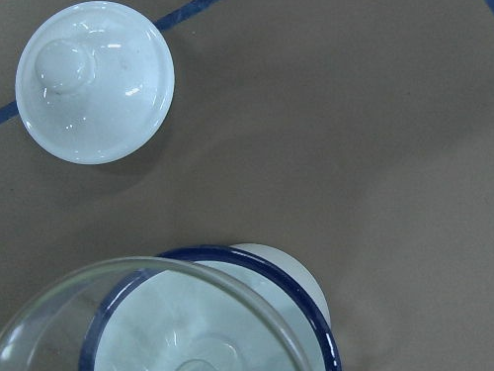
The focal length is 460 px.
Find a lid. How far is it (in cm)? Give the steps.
Pixel: (96, 73)
Edges: (94, 1), (94, 163)
Apparent span = 163 - 1 = 162 px
Physical span ≈ 10.0 cm
Depth = focal length × physical span / apparent span = 460 × 10.0 / 162 = 28.4 cm
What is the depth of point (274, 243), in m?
0.28
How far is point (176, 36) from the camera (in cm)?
29.7
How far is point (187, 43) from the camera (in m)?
0.30
